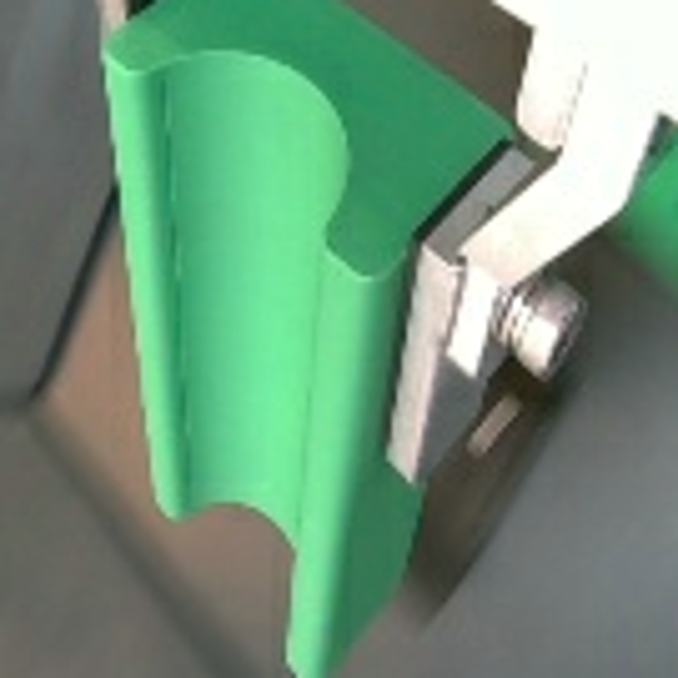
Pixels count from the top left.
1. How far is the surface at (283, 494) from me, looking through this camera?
~18.3 cm
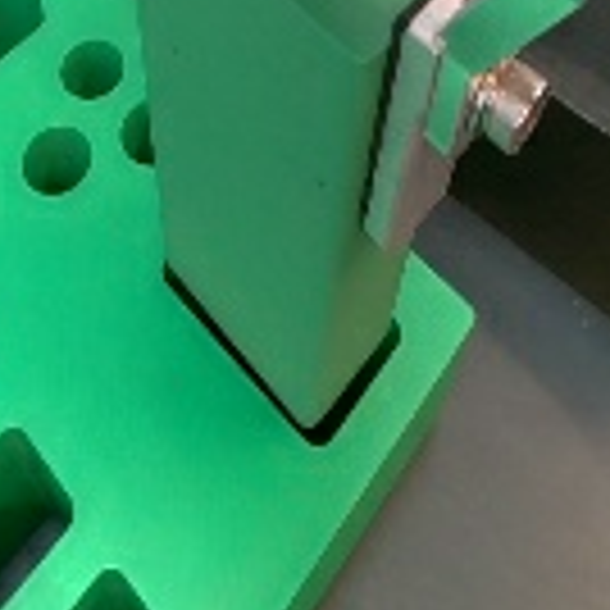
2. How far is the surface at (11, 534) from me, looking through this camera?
~20.5 cm
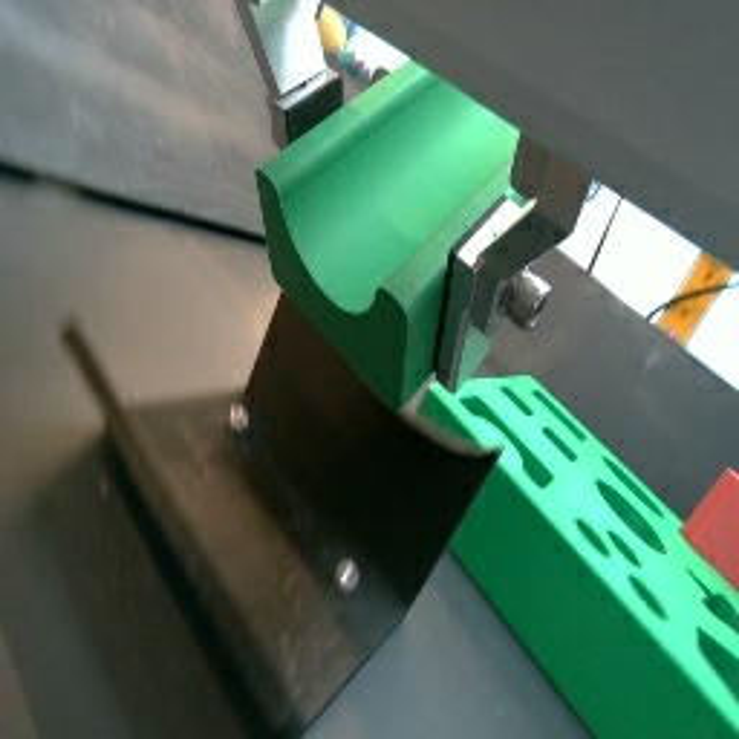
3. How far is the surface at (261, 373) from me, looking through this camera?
~23.6 cm
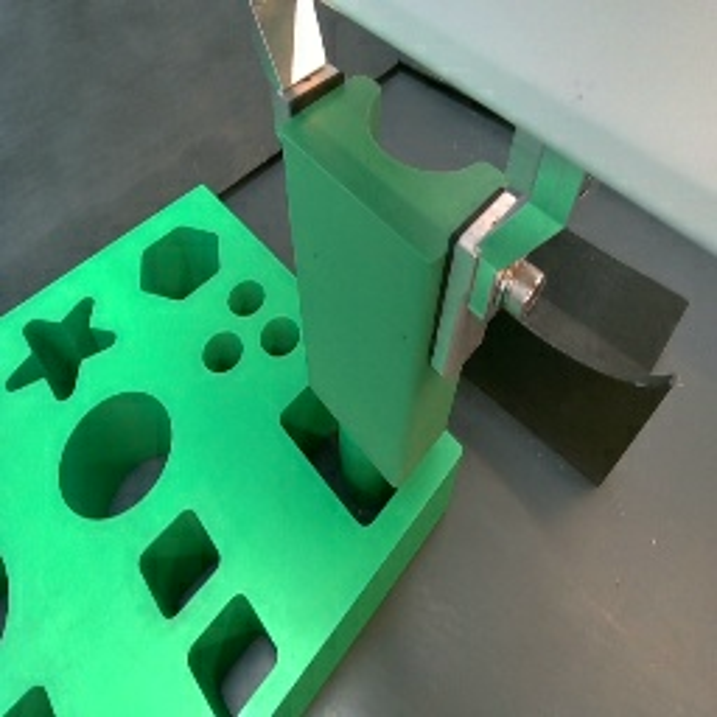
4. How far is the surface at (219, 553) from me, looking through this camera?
~18.7 cm
